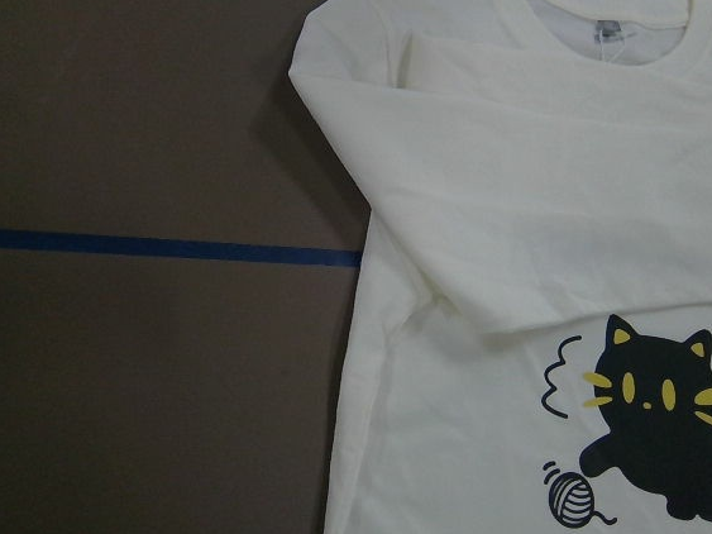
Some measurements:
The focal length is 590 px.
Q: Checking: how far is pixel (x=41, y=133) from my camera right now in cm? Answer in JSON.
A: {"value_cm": 32}
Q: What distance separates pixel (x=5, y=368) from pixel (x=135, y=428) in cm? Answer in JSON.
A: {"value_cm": 7}
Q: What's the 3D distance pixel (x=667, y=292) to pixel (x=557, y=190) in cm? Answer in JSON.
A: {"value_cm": 10}
